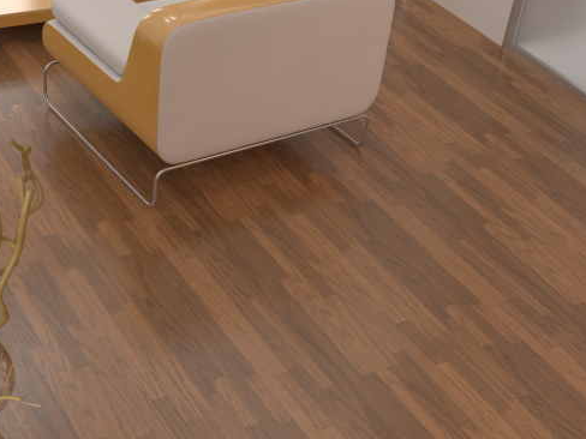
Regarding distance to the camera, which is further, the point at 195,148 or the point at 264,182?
the point at 264,182

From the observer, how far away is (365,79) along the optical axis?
12.3 feet

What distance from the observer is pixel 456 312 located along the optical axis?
10.6 ft

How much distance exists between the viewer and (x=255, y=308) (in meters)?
3.14

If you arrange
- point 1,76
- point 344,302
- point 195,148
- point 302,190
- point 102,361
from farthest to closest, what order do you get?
1. point 1,76
2. point 302,190
3. point 195,148
4. point 344,302
5. point 102,361

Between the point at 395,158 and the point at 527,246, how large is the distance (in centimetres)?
63

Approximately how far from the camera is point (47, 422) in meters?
2.66

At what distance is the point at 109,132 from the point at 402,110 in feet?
3.83

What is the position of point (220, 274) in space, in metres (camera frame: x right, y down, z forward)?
(-0.22, 0.17, 3.26)

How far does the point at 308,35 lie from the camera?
11.4 ft

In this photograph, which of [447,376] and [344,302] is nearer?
[447,376]

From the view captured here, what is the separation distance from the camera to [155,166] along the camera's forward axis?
3.72 metres

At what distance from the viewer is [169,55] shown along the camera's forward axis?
10.4ft

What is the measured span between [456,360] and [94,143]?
5.08ft

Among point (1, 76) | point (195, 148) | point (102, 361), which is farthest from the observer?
point (1, 76)

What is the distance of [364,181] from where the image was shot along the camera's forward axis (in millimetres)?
3796

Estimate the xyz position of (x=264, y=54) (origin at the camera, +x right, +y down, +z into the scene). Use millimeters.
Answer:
(-90, -517, 3403)

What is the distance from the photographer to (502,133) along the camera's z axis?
4.20 metres

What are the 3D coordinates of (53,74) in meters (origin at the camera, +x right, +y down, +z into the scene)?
(-0.93, -0.56, 4.18)

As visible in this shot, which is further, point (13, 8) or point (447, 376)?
point (13, 8)

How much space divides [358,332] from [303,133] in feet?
2.90

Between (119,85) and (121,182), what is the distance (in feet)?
1.15

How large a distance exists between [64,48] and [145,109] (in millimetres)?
571
